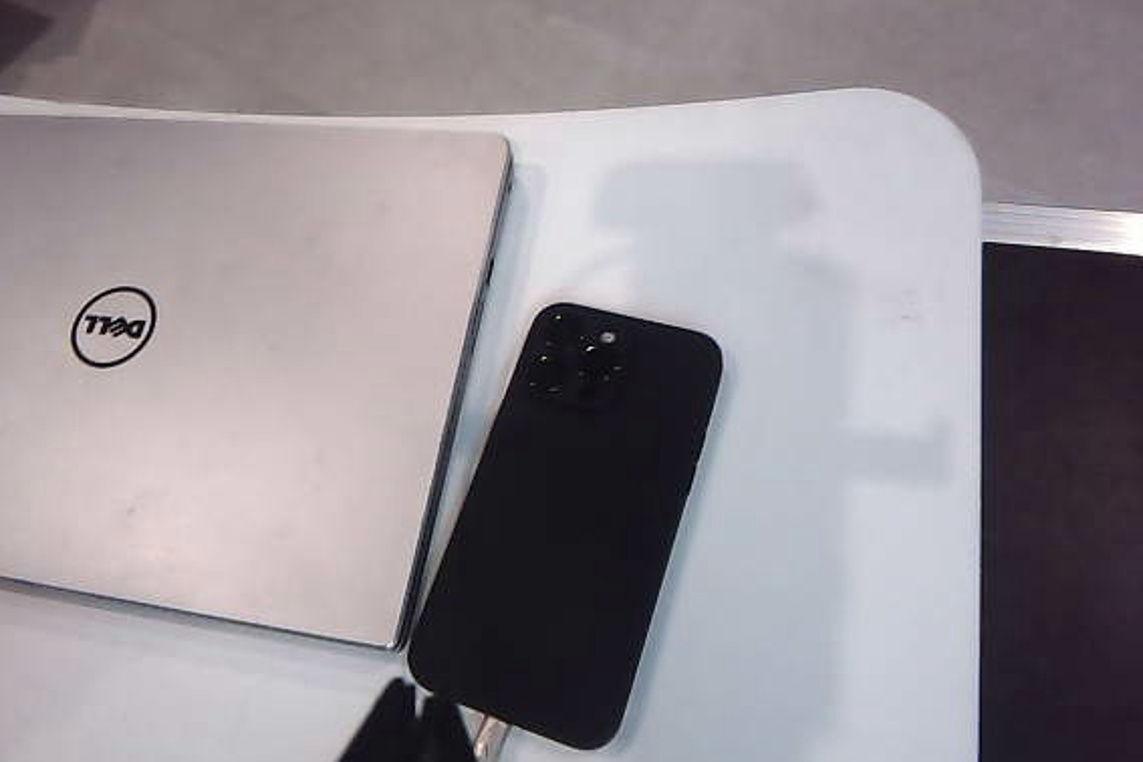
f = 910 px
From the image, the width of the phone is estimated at 80 mm.
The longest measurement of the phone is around 163 mm.
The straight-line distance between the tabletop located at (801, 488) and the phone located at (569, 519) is 88 mm.
